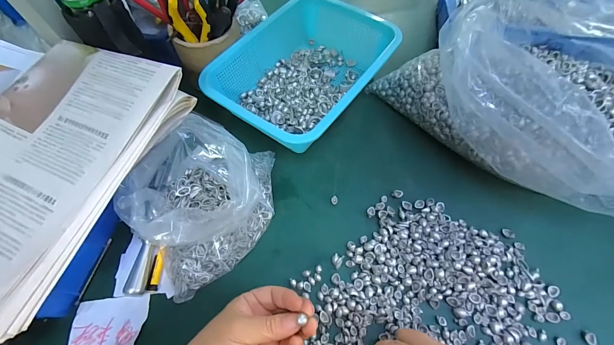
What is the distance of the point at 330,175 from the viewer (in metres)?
0.400

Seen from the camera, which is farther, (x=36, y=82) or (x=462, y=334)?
(x=36, y=82)

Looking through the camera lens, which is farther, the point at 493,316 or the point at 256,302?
the point at 493,316

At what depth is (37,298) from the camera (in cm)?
23.9

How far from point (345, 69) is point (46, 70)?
1.315ft

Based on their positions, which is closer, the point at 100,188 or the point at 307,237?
the point at 100,188

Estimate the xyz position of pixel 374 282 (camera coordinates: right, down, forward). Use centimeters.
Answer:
(7.6, 12.4, 32.5)

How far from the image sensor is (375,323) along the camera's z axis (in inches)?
12.10

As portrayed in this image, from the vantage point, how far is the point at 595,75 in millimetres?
334

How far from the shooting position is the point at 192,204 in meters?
0.337

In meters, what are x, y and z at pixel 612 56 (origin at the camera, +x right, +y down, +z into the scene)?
(0.377, -0.144, 0.359)

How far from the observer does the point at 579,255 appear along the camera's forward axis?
1.086 feet

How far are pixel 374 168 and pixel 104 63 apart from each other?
35.0 cm

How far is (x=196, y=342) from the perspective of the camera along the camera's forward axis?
245 millimetres

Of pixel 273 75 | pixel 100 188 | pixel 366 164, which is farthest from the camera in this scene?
pixel 273 75

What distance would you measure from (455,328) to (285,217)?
0.720 ft

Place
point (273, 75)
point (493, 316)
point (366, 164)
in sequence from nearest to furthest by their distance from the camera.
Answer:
1. point (493, 316)
2. point (366, 164)
3. point (273, 75)

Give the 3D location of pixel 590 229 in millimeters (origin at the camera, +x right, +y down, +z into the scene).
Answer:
(332, 66, 340)

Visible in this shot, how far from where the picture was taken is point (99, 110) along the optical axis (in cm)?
30.6

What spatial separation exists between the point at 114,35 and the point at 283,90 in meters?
0.222

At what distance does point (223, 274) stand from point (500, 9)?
44.0 cm

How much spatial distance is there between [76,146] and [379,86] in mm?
396

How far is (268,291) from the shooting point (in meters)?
0.277
